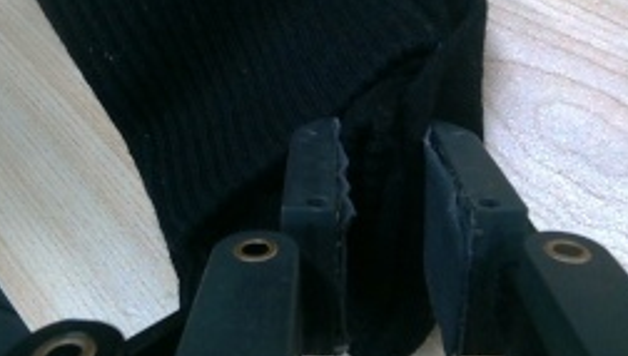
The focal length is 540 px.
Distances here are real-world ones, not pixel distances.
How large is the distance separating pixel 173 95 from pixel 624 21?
0.104 meters

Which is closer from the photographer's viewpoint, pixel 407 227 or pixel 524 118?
pixel 407 227

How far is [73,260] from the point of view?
0.159m

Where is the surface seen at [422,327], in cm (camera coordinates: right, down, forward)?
(2.0, 2.7, 10.0)

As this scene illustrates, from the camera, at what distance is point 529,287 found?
0.220ft

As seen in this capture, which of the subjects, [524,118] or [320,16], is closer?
[320,16]

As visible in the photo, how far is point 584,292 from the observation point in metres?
0.062

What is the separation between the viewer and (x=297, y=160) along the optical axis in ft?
0.279

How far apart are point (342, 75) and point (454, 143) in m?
0.024

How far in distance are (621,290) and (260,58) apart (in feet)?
0.239

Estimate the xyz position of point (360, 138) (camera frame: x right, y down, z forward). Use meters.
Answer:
(0.008, -0.007, 0.095)

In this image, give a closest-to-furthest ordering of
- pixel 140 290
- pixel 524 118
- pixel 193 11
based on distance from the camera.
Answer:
pixel 193 11, pixel 524 118, pixel 140 290

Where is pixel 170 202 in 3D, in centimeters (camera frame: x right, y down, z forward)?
(-2.8, 0.5, 10.7)

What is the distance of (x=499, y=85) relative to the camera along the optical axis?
0.424 feet

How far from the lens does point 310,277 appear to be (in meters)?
0.074

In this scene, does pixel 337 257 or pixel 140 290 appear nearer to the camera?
pixel 337 257

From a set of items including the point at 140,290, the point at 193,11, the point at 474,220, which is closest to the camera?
the point at 474,220

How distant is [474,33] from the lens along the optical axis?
0.329ft

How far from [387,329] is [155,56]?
6.5 centimetres

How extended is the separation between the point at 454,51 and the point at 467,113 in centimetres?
1.4

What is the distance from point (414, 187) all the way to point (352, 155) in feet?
0.041

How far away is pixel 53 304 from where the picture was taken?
15.8 cm

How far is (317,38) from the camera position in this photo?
10.3 centimetres
